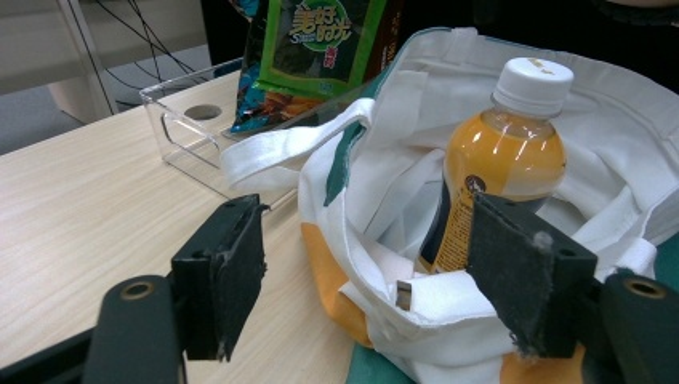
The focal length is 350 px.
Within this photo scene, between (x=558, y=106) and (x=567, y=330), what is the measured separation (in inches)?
4.84

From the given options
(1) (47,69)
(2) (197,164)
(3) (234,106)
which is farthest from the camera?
(1) (47,69)

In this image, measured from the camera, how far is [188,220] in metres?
0.309

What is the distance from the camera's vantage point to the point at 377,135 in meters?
0.334

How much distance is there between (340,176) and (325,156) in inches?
2.55

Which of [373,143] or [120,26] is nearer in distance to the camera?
[373,143]

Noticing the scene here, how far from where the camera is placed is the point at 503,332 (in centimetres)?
18.2

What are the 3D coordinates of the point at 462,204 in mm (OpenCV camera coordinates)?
(68, 6, 192)

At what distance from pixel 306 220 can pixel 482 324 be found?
0.126 m

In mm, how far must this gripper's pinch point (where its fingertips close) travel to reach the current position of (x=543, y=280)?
55

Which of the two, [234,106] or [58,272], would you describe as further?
[234,106]

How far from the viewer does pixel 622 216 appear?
24.2 centimetres

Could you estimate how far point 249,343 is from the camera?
0.740 ft

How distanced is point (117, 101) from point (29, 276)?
1.957 m

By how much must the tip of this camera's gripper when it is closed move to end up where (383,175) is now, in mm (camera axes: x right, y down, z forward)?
(35, -25, 238)

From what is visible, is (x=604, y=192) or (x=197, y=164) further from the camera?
(x=197, y=164)

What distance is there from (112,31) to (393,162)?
152.0cm

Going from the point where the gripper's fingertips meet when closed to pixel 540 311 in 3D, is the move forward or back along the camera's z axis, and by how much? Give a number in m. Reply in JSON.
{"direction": "back", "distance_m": 0.043}

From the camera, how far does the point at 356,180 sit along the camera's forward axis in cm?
33.8

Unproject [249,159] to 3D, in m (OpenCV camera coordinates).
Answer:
(-0.054, -0.020, 0.209)

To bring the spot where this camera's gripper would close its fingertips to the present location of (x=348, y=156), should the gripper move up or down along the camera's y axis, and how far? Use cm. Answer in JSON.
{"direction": "up", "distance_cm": 2.6}

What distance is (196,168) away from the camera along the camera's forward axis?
0.368 metres

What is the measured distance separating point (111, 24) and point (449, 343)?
168.6 cm

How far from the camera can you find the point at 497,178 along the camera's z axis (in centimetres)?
17.0

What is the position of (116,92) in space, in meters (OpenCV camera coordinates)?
(-1.262, -0.567, 1.948)

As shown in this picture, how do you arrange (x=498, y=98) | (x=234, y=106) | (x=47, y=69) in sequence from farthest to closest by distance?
1. (x=47, y=69)
2. (x=234, y=106)
3. (x=498, y=98)

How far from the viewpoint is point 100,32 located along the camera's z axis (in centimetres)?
134.0
